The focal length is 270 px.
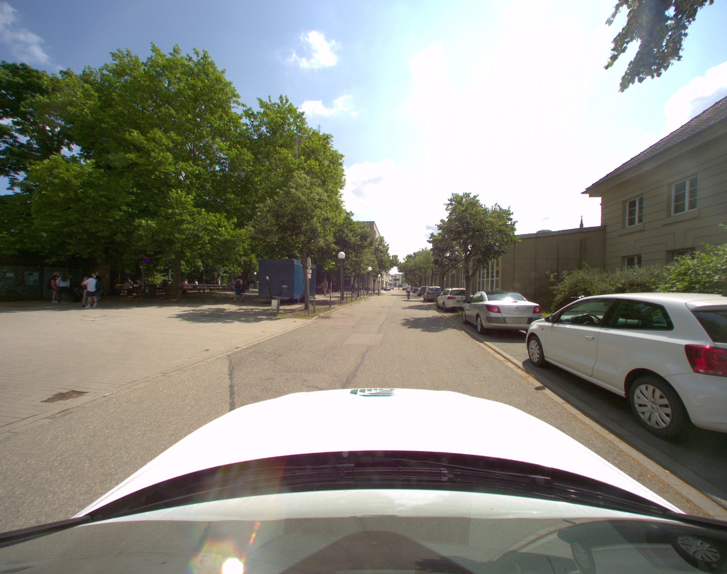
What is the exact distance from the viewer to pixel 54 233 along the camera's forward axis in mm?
15633

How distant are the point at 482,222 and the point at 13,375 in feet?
49.1

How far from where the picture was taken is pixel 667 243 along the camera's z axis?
1283 cm

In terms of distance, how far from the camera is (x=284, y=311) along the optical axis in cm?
1478

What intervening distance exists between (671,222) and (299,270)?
19832mm

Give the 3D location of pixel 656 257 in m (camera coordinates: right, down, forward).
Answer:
(14.13, -1.35, 13.36)

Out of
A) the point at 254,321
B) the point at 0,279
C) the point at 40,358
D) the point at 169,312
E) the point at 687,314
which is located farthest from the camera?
the point at 0,279

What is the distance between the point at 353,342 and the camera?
757 centimetres

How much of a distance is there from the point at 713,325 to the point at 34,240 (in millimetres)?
25793

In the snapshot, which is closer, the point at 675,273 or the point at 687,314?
the point at 687,314

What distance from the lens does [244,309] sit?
15156 mm

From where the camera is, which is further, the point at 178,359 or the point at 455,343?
the point at 455,343

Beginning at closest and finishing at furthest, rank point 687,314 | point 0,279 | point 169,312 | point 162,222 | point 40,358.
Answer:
point 687,314
point 40,358
point 169,312
point 162,222
point 0,279

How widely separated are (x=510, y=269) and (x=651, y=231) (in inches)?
257

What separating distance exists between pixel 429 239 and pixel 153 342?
19.1m

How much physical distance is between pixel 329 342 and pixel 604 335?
591 cm

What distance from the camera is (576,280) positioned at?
37.5 feet

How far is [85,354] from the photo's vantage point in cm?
574

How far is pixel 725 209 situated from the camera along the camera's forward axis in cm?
1049

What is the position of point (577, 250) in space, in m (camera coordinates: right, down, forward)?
(13.00, -2.15, 16.91)

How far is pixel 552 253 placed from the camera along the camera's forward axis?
56.1 feet

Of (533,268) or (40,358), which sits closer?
(40,358)

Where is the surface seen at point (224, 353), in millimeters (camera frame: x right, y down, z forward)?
(-3333, 1560, 6296)
